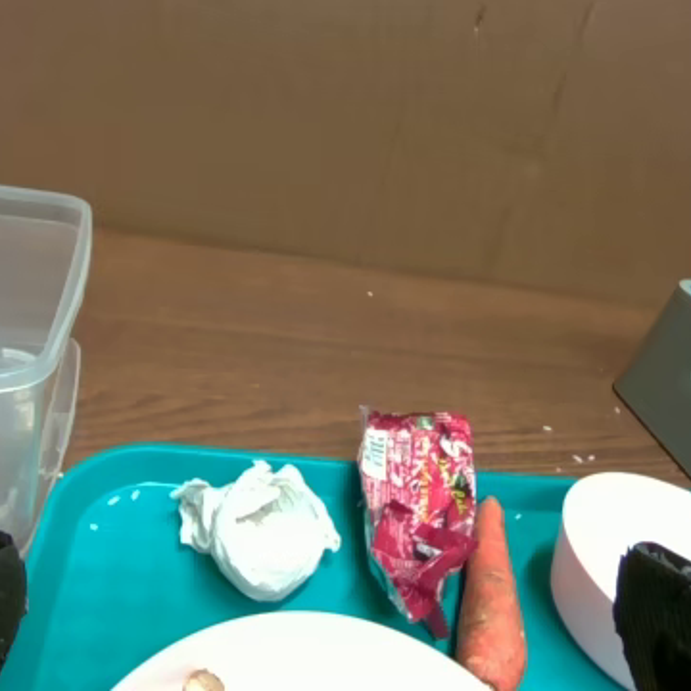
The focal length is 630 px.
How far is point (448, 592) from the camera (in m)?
0.296
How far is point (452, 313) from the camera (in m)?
0.599
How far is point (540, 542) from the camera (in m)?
0.351
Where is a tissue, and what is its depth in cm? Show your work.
Location: (260, 532)
Opposite edges: (219, 486), (310, 577)
Apparent span = √((310 - 219)² + (577 - 486)²) = 129 px
Physical span ≈ 5.8 cm
Depth = focal length × physical span / apparent span = 630 × 5.8 / 129 = 28.3 cm
